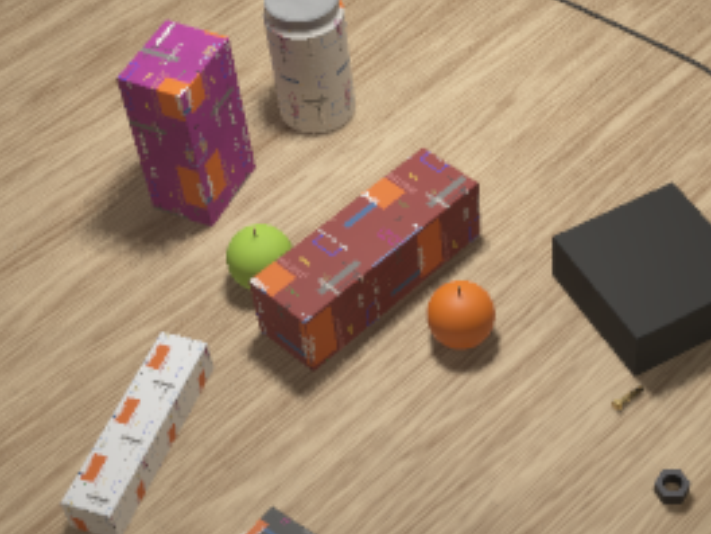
Estimate the camera's range to the surface at (653, 106). Answer in m. -> Around 1.52 meters.
Is the surface at (591, 287) at a shallower depth than the surface at (340, 146)? True or false? -> True.
How much distance separates the camera from the surface at (278, 12), in m? -> About 1.44 meters.
Looking at this photo, what's the depth of the surface at (47, 346), in m? -> Maybe 1.39 meters.
Looking at this photo, what's the depth of the surface at (658, 265), in m? -> I'd estimate 1.31 meters.
